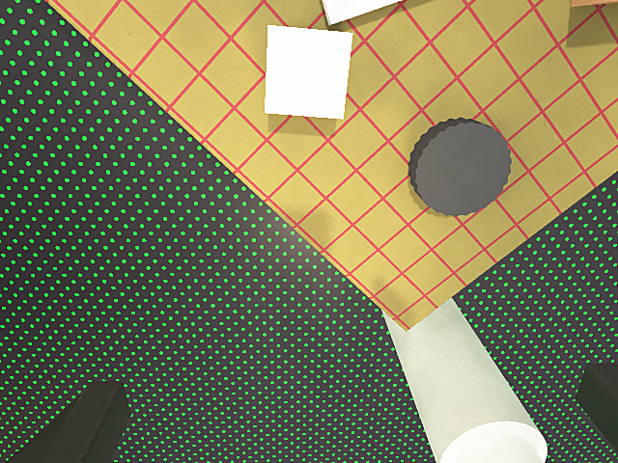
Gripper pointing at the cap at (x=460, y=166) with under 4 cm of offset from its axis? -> no
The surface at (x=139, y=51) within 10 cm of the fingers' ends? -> no
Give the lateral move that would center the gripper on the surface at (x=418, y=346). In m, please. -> right: 0.115
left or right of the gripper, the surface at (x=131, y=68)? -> left
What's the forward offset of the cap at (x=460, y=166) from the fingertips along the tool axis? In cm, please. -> 17.8
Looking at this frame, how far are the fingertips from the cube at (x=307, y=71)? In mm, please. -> 162
